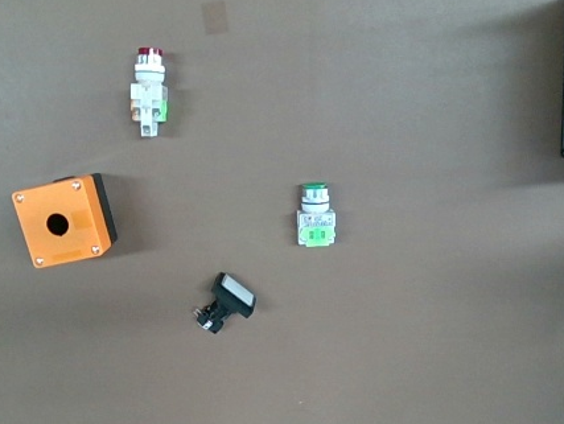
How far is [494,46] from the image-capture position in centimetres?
54.0

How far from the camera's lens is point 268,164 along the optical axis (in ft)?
1.786

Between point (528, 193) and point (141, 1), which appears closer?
point (141, 1)

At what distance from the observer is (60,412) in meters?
0.578

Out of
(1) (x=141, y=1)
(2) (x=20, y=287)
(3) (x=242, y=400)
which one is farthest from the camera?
(3) (x=242, y=400)

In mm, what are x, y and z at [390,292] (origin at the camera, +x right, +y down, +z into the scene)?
(120, 91, 579)

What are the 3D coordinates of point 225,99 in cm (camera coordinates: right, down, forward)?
(-5.9, -11.4, 53.0)

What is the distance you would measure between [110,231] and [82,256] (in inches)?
1.90

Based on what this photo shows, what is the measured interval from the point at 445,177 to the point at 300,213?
0.525 ft

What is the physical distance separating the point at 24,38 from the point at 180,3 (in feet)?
0.526

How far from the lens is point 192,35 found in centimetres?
51.6

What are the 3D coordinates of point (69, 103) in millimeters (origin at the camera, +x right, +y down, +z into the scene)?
(-219, -111, 518)

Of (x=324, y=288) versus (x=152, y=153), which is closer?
(x=152, y=153)

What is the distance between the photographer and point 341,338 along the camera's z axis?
1.921 feet

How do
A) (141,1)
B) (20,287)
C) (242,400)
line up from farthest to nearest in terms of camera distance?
(242,400) → (20,287) → (141,1)

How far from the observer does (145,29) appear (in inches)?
20.16

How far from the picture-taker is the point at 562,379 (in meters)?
0.613

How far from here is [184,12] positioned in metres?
0.512

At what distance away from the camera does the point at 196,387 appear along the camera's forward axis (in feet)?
1.916

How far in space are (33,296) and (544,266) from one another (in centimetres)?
57.3

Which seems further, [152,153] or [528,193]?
[528,193]

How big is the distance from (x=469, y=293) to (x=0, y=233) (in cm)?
52.5

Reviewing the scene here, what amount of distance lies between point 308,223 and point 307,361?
0.558 feet
